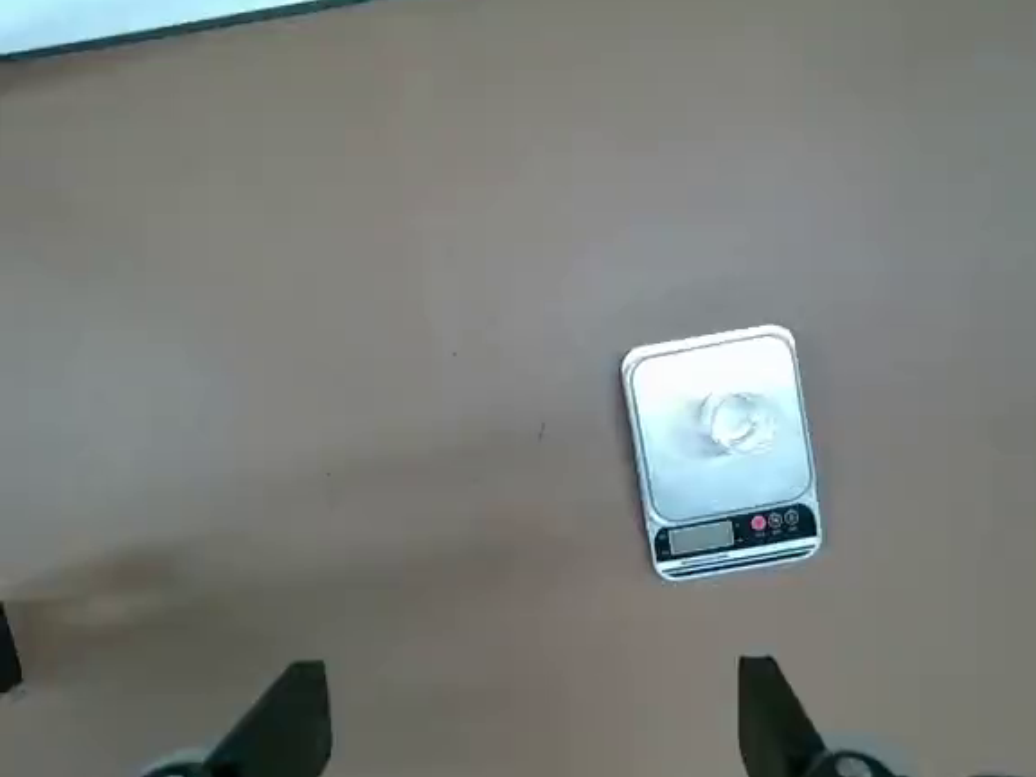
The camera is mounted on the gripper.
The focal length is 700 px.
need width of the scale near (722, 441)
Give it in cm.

About 14.2cm across.

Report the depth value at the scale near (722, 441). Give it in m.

It's roughly 0.570m from the lens.

